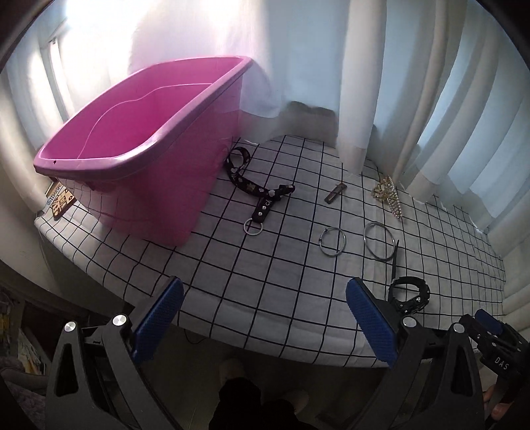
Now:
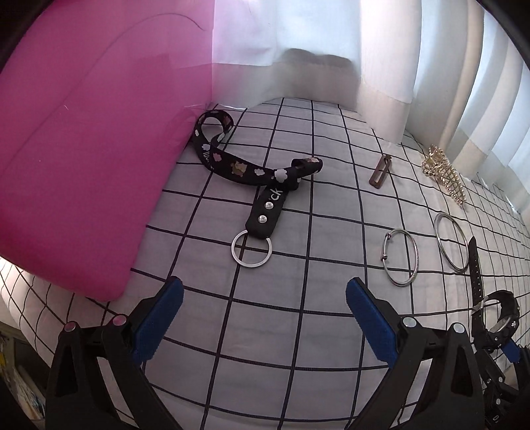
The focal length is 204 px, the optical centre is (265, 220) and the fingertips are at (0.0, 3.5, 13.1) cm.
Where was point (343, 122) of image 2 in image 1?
[321, 158]
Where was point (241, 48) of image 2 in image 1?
[258, 104]
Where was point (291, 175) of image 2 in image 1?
[277, 193]
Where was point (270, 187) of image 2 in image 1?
[266, 198]
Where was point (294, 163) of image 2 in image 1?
[280, 187]
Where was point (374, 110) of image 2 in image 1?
[343, 151]
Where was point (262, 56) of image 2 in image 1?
[271, 111]
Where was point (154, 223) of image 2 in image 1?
[204, 210]
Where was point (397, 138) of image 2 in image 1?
[357, 170]
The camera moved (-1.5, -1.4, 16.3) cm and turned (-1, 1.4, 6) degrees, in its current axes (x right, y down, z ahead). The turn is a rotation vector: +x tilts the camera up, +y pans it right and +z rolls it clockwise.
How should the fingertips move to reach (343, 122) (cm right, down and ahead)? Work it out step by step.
In image 1: (321, 158)
Lens distortion: too large to triangulate
Depth ≈ 25.1 cm
Right of the camera ≈ 11.2 cm
Down from the camera ≈ -14.1 cm
Offset = (right, down, depth) - fingertips = (11.2, -14.1, 25.1) - (0.0, 3.5, 13.1) = (11.2, -17.6, 12.0) cm
If I closed now, would that point be between the fingertips? no
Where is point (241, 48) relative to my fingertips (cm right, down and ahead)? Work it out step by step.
In image 1: (258, 104)
Lens distortion: too large to triangulate
Depth ≈ 19.1 cm
Right of the camera ≈ -3.1 cm
Down from the camera ≈ -22.3 cm
Offset = (right, down, depth) - fingertips = (-3.1, -22.3, 19.1) - (0.0, 3.5, 13.1) = (-3.1, -25.8, 6.0) cm
If I closed now, would that point be between the fingertips? no
